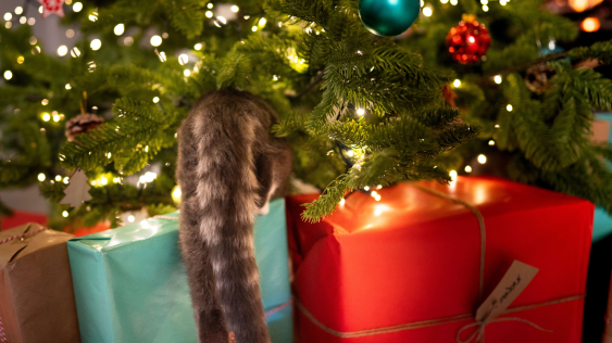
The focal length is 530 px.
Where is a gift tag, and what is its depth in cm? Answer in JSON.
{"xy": [507, 291], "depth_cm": 63.1}
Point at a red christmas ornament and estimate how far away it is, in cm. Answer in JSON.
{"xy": [469, 40], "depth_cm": 75.8}
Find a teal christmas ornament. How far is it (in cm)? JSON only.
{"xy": [389, 3], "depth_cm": 48.8}
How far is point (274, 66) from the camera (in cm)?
64.9
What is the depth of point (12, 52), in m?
0.93
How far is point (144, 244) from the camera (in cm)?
58.3
